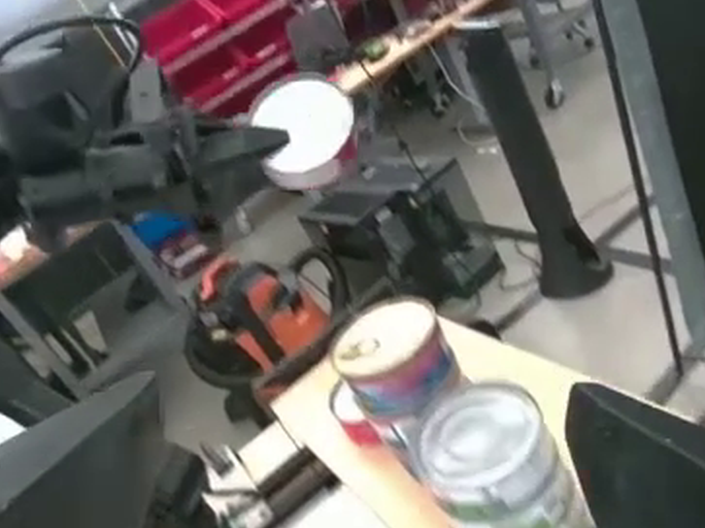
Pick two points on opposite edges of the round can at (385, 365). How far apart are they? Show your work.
Real size ≈ 7.5 cm
Opposite edges: (346, 381), (443, 342)
Size in pixels = √((443 - 346)² + (381 - 342)²) = 105 px
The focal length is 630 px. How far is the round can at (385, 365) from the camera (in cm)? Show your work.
Distance from the camera = focal length × real size / size in pixels = 630 × 7.5 / 105 = 45.0 cm
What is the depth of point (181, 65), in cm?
417.4
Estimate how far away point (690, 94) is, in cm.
121.6
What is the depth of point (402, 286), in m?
2.505
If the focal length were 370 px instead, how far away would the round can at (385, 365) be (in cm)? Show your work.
Distance from the camera = focal length × real size / size in pixels = 370 × 7.5 / 105 = 26.4 cm
